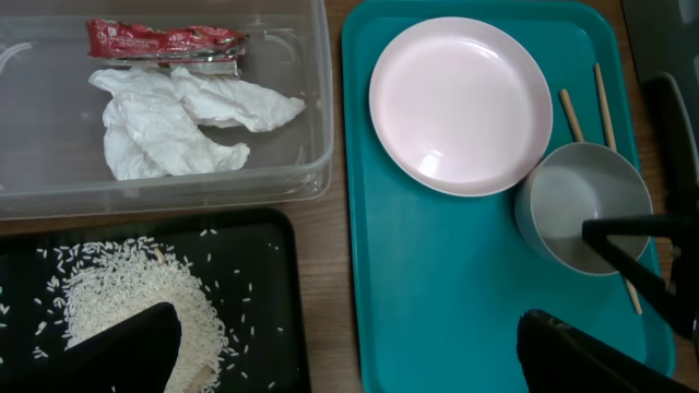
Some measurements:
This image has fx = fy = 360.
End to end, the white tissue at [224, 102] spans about 9.9 cm.
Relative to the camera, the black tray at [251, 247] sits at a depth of 32.3 cm.
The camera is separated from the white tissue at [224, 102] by 29.8 cm.
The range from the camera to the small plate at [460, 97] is 37.0 cm.
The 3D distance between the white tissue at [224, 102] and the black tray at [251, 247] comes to 12.9 cm.
